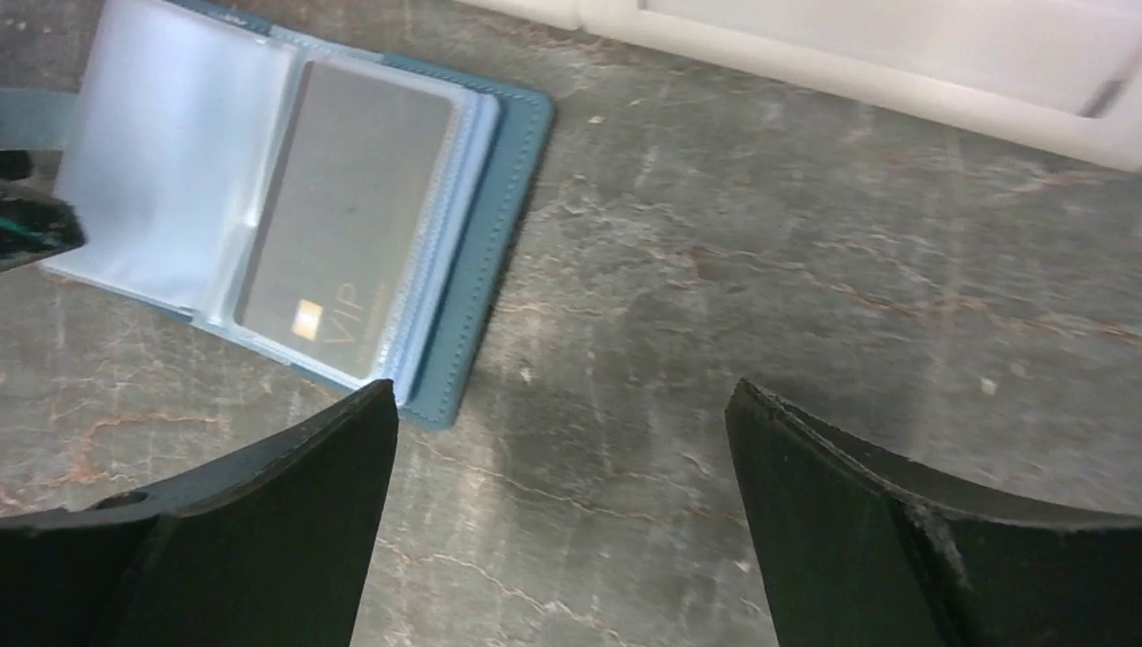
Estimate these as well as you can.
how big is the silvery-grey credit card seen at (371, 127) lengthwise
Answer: roughly 8.5 cm
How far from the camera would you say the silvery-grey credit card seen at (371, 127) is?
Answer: roughly 17.1 cm
